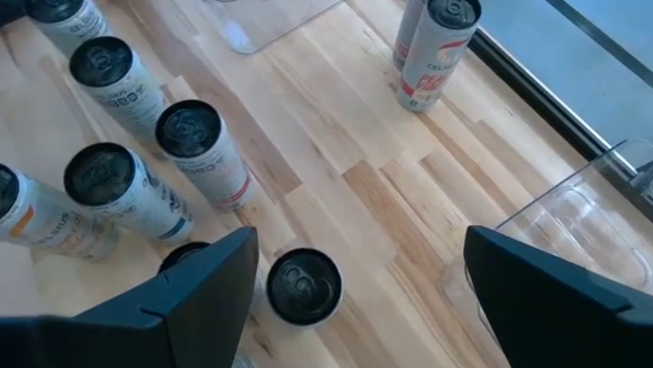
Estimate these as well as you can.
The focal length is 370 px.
<question>Is the spot at (x=635, y=129) or the can at (x=305, y=285) the nearer one? Reply in plain English.</question>
<answer>The can at (x=305, y=285), I think.</answer>
<question>What's the camera depth reading for the spot at (x=178, y=288)? In cm, please. Reply in plain English.</question>
<answer>Close to 6.7 cm.</answer>
<question>Does the spot at (x=63, y=6) or the spot at (x=537, y=267) sit farther from the camera? Reply in plain English.</question>
<answer>The spot at (x=63, y=6) is the more distant one.</answer>
<question>From the camera's viewpoint, is the spot at (x=217, y=52) closer in than the spot at (x=611, y=107)? (yes/no)</question>
<answer>yes</answer>
<question>depth of the spot at (x=112, y=24)
In cm, please. Reply in plain English.</question>
<answer>It's about 52.7 cm away.</answer>
<question>How far does the can at (x=305, y=285) sit from the spot at (x=635, y=129)? In cm, please. Reply in plain English.</question>
<answer>I get 181.3 cm.</answer>
